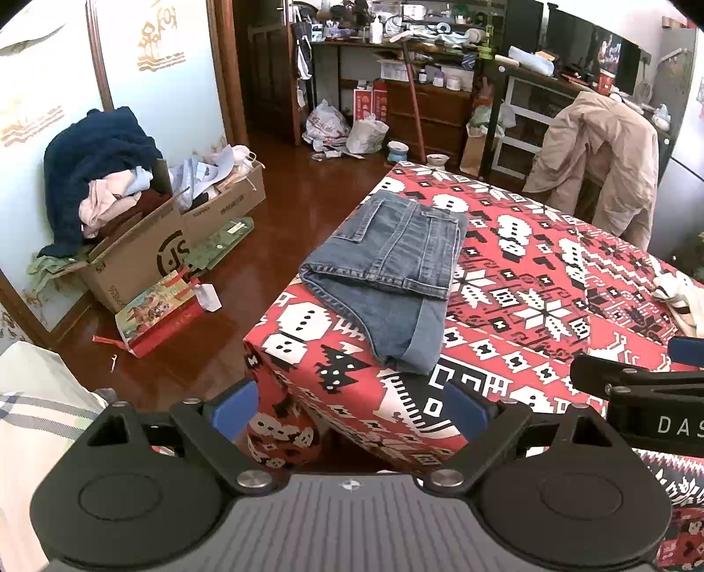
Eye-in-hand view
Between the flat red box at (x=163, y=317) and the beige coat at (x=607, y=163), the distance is 1680 mm.
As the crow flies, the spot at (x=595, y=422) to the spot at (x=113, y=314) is 1413 mm.
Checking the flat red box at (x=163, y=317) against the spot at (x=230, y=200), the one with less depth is the flat red box at (x=163, y=317).
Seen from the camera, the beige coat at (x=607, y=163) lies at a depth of 862 mm.
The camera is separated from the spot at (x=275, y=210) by 1480 mm.
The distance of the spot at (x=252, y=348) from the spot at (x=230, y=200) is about 1115 mm.
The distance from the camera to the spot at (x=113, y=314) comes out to 1052 mm.
